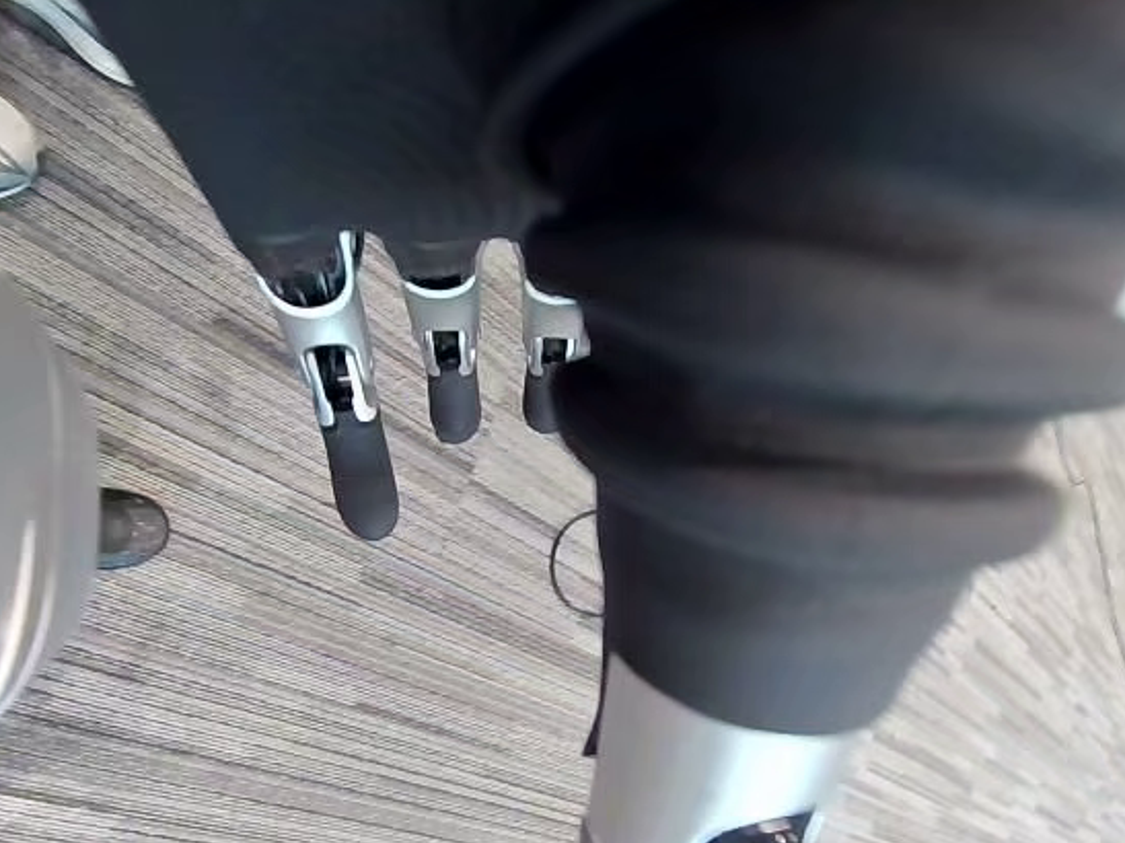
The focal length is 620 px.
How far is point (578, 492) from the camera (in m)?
0.800
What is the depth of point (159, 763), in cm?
54.7
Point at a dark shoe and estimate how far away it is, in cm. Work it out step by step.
Position in the image: (134, 527)
Endpoints: (131, 566), (135, 494)
Span in pixels = sqrt((135 - 131)^2 + (566 - 494)^2) = 72 px
Real span: about 6.0 cm
Depth = focal length * real span / span in pixels = 620 * 6.0 / 72 = 51.7 cm
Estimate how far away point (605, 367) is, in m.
0.074
